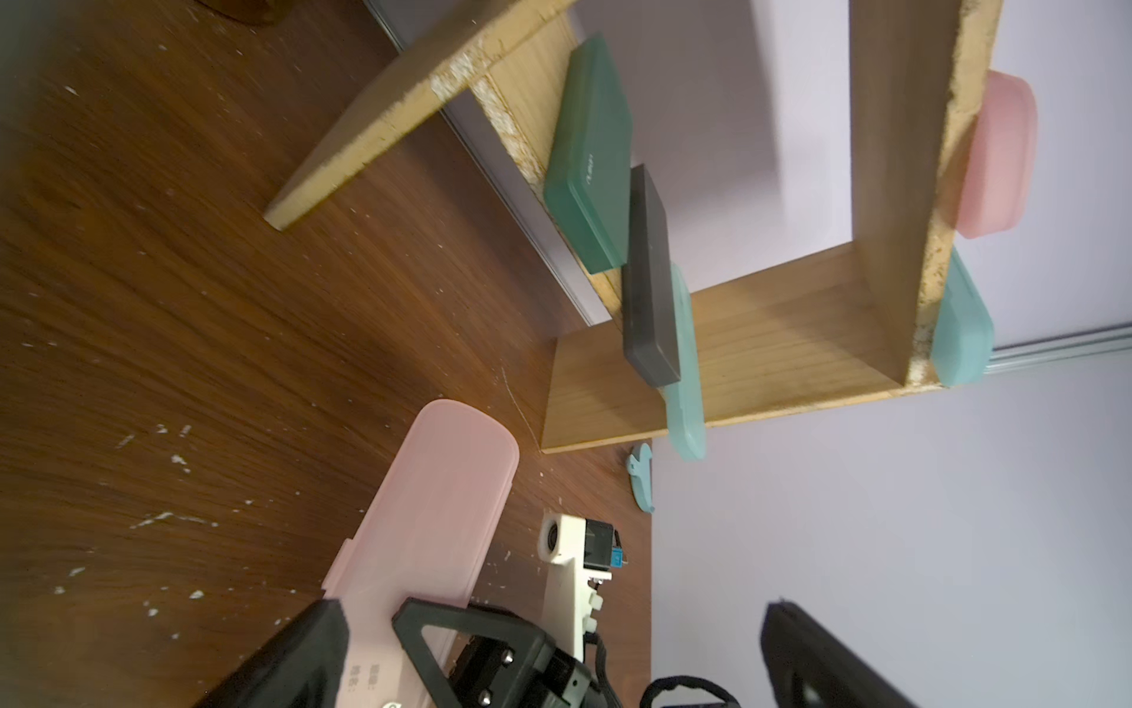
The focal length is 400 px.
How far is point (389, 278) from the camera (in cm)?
39.5
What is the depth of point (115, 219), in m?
0.233
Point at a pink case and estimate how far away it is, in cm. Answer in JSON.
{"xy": [414, 551], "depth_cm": 24.1}
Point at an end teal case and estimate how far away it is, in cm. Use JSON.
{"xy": [587, 170], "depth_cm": 24.3}
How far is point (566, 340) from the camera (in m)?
0.649
